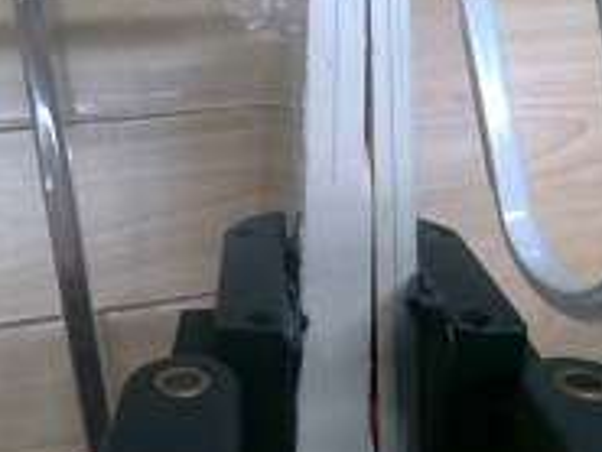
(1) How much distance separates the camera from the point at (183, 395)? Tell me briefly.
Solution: It's about 7.1 cm away.
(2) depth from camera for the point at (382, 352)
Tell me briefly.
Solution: Maybe 8.9 cm.
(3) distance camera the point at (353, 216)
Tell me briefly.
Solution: Around 9.4 cm.
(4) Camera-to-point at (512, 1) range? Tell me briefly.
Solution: 25.4 cm.
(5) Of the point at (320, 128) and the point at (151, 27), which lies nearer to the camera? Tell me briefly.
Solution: Going with the point at (320, 128).
